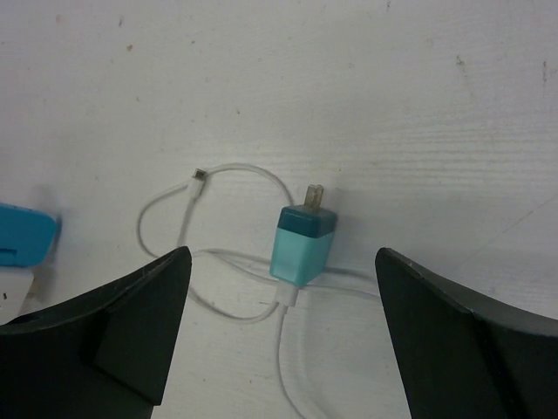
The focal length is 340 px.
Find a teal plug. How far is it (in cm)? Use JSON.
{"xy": [305, 226], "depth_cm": 20.1}
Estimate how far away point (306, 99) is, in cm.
24.0
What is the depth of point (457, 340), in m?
0.080
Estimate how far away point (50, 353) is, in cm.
6.2
